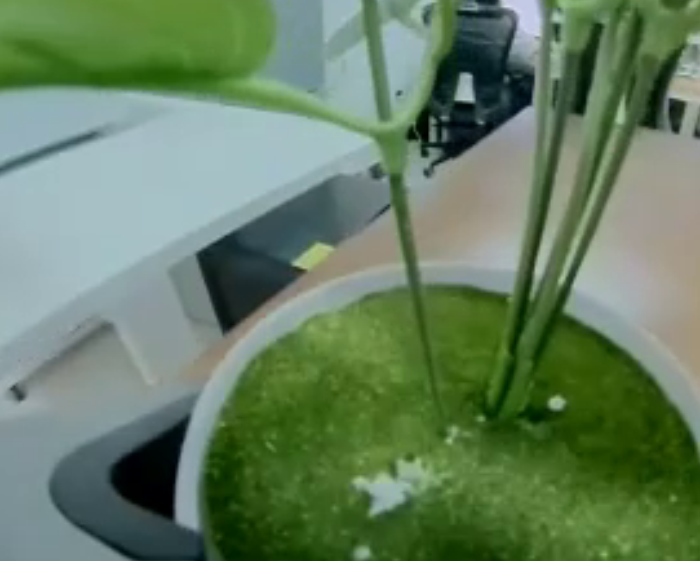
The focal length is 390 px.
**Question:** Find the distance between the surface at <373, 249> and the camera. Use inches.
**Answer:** 12.1 in

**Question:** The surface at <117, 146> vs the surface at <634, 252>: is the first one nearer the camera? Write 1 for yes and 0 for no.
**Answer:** 0

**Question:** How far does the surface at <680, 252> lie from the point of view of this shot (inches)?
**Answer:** 10.3 in

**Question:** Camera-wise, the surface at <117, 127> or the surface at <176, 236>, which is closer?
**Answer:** the surface at <176, 236>

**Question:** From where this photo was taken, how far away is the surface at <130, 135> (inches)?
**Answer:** 20.3 in

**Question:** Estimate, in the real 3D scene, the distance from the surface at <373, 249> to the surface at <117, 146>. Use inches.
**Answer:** 15.5 in

